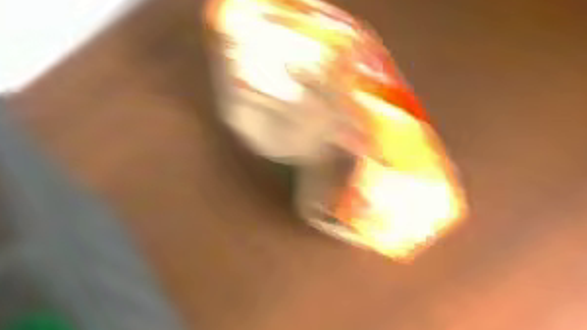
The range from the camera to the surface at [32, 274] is 54.2 cm.
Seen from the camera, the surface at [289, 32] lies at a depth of 42.7 cm.
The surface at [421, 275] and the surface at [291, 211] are 12.2 cm apart.
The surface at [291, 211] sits 54.9 cm from the camera.
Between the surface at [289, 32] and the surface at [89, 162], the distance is 26.9 cm.
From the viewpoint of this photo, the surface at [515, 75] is 55.4 cm away.
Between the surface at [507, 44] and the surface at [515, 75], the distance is 3.1 cm.
